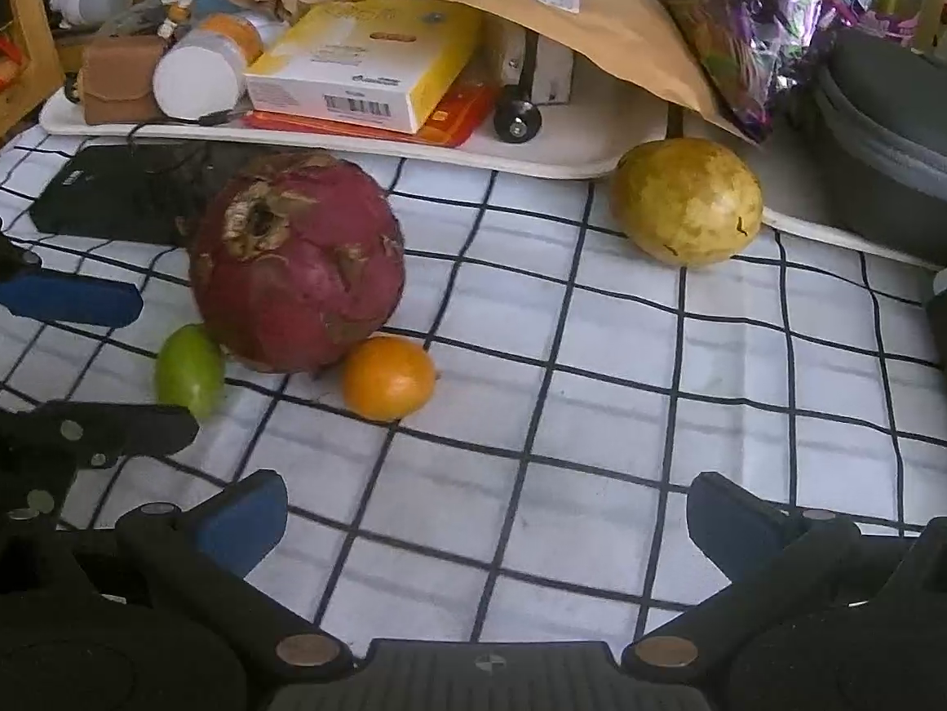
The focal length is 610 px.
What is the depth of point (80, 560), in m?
0.067
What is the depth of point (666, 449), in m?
0.200
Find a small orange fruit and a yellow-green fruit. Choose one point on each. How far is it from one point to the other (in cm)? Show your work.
Small orange fruit: at (389, 376), depth ≈ 19.5 cm
Yellow-green fruit: at (685, 201), depth ≈ 22.4 cm
Gap in the image plane ≈ 12.5 cm
Depth gap = 22.4 - 19.5 = 2.9 cm
Straight-line distance = √(gap in the image plane² + depth gap²) = √(12.5² + 2.9²) = 12.8 cm
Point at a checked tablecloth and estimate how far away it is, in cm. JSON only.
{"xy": [579, 414], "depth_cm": 21.0}
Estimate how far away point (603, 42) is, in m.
0.253
